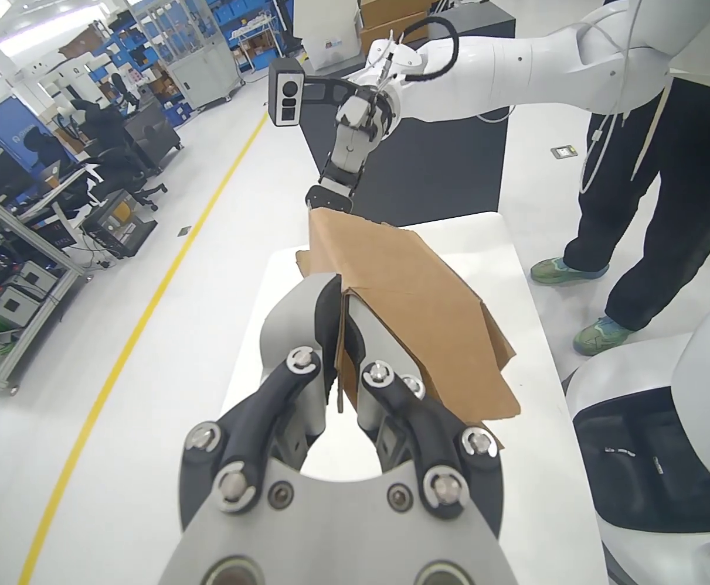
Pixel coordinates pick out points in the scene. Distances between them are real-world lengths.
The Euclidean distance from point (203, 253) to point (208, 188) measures 1.09 meters.
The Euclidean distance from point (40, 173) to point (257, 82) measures 4.19 meters.
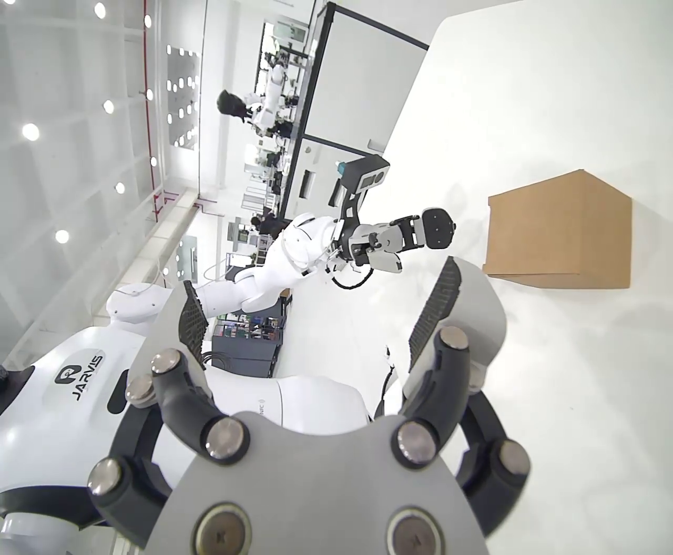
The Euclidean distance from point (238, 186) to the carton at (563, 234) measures 6.88 meters.
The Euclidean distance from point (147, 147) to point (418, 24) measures 5.93 meters.
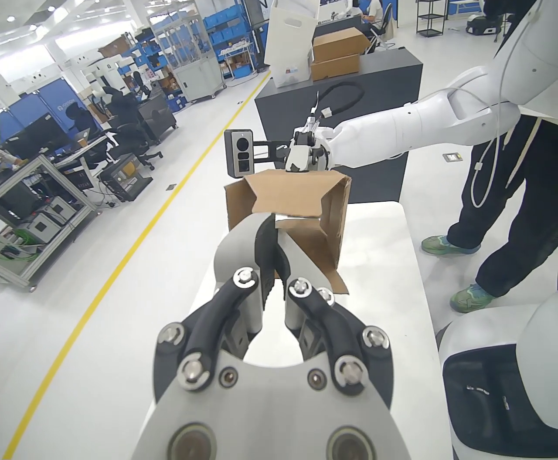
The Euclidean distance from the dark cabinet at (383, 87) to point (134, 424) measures 2.05 meters.
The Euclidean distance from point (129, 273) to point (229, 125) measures 2.79 meters.
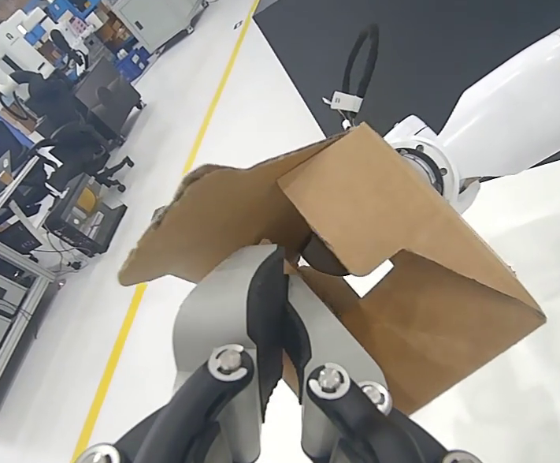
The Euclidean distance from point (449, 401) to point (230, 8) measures 5.51 meters.
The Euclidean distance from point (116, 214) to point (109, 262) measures 0.49 meters.
